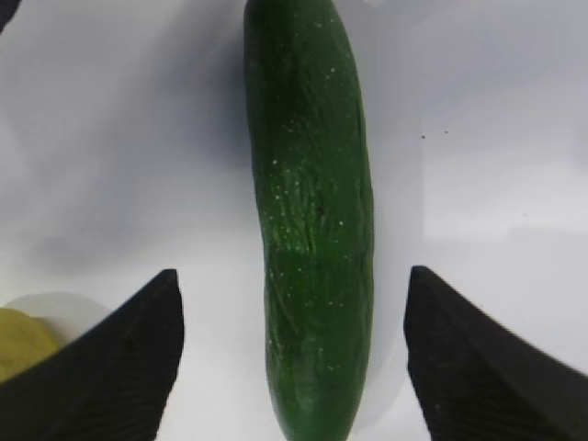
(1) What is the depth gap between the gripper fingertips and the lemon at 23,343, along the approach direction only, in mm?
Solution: 37 millimetres
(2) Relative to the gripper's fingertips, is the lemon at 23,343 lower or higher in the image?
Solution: lower
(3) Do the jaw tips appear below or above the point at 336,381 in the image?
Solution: above
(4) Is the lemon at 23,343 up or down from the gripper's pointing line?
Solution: down
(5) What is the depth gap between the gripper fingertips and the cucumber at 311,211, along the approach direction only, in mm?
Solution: 39 millimetres
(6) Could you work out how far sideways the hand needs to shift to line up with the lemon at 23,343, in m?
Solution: left 0.100 metres
